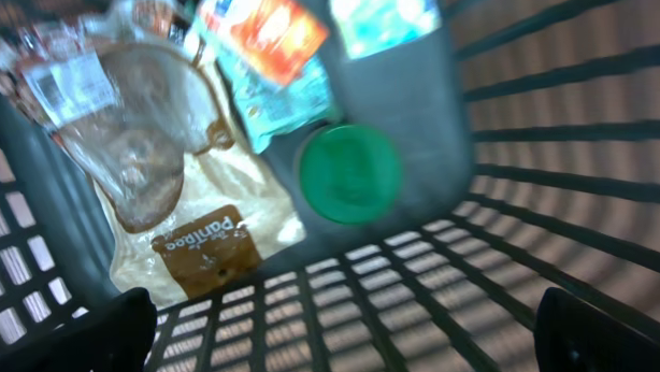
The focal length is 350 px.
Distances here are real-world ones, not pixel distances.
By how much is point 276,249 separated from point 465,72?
0.222 meters

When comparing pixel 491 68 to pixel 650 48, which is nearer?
pixel 650 48

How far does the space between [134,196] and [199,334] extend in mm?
114

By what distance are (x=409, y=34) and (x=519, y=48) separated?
0.082 m

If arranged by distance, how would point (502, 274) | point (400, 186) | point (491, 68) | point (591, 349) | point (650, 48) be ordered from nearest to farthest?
point (591, 349)
point (650, 48)
point (502, 274)
point (491, 68)
point (400, 186)

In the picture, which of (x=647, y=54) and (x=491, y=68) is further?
(x=491, y=68)

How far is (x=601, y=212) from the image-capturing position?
0.665 feet

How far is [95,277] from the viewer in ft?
0.950

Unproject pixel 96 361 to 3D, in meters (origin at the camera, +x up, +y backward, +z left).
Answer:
(-0.038, -0.075, 0.051)

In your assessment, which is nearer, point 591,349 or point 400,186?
point 591,349

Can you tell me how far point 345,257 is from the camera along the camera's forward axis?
0.973ft

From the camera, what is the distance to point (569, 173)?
223 millimetres

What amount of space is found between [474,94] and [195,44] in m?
0.227

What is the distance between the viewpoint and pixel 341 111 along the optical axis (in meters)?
0.304

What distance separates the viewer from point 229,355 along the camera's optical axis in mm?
218

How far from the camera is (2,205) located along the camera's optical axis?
0.241 m

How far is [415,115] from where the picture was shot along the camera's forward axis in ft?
1.025

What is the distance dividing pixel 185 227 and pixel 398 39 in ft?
0.728

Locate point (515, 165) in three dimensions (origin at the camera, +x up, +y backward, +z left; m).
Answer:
(0.016, -0.270, -0.144)

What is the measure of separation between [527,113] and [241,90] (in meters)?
0.209

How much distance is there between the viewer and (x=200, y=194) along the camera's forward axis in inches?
10.55

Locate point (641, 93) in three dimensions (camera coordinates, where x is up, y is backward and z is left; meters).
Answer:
(0.046, -0.171, -0.152)

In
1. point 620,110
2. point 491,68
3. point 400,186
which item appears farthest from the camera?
point 400,186
